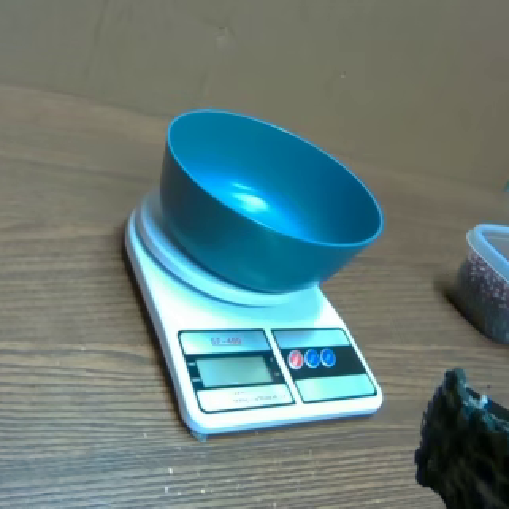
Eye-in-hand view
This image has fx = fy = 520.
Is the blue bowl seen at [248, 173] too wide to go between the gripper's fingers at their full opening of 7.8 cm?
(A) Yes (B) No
(A) Yes

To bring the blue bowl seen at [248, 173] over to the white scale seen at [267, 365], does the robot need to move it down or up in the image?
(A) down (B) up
(A) down

